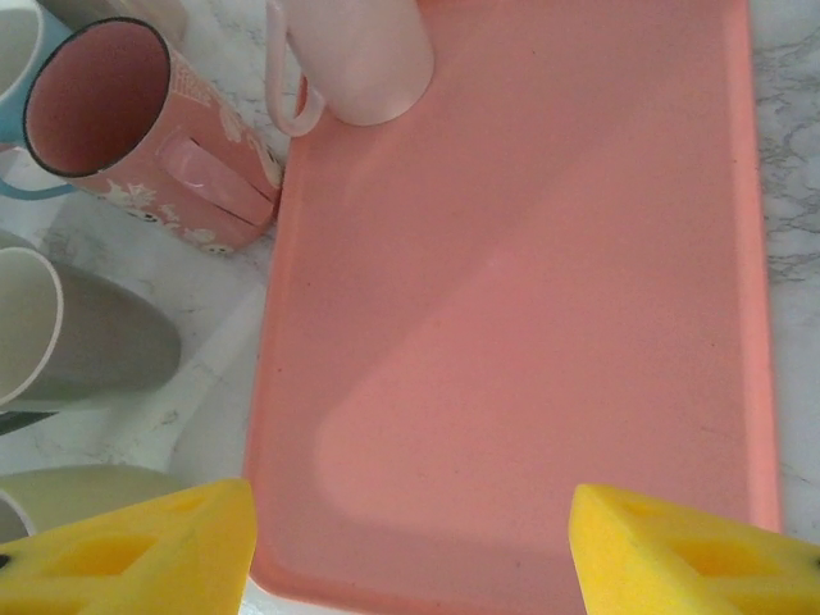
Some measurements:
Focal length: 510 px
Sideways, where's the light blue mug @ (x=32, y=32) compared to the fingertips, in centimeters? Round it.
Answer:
23 centimeters left
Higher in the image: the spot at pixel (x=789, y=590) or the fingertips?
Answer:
the fingertips
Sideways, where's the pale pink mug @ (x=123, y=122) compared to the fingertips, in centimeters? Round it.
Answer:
17 centimeters left
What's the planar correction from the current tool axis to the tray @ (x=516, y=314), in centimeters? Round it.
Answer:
6 centimeters right; 5 centimeters down
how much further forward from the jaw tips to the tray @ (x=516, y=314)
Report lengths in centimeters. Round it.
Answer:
18 centimeters
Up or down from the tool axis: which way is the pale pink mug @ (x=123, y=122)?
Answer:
up
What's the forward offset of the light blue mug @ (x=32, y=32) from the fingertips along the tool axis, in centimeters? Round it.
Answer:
27 centimeters
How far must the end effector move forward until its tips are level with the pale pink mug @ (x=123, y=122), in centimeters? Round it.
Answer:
24 centimeters
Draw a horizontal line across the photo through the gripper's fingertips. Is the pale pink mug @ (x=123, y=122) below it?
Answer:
no
